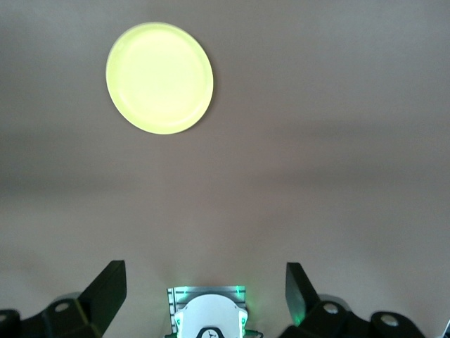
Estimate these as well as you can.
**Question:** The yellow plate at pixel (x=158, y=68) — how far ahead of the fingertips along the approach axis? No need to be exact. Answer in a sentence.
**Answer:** Along the gripper's pointing direction, the yellow plate at pixel (x=158, y=68) lies ahead of the fingertips by 34cm.

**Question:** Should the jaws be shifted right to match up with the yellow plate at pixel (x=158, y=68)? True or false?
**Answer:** False

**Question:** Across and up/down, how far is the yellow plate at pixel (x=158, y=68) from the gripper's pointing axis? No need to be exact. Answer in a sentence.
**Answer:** To line the gripper up with the yellow plate at pixel (x=158, y=68) in its own frame, it should move 11cm left and 20cm up.

